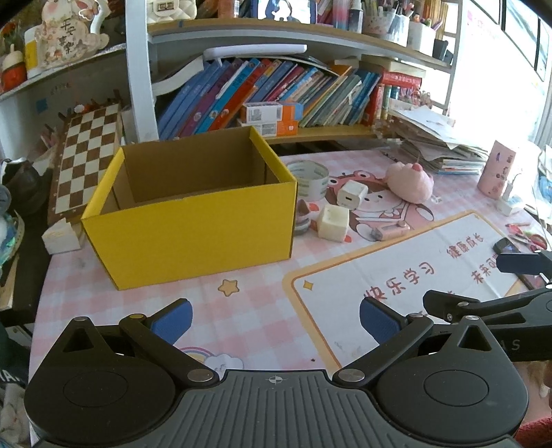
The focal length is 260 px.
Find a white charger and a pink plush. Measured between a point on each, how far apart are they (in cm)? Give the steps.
White charger: at (352, 195), depth ≈ 43.4 cm
Pink plush: at (411, 182), depth ≈ 43.2 cm
Offset across the image ≈ 12.5 cm
Depth offset = 43.4 − 43.2 = 0.2 cm
Straight-line distance = √(offset across the image² + depth offset²) = √(12.5² + 0.2²) = 12.5 cm
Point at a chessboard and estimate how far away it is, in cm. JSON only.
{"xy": [86, 155], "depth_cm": 37.7}
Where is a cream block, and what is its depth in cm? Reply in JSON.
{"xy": [333, 222], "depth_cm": 36.6}
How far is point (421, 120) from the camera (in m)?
0.57
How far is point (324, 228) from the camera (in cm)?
36.9
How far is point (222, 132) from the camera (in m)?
0.41
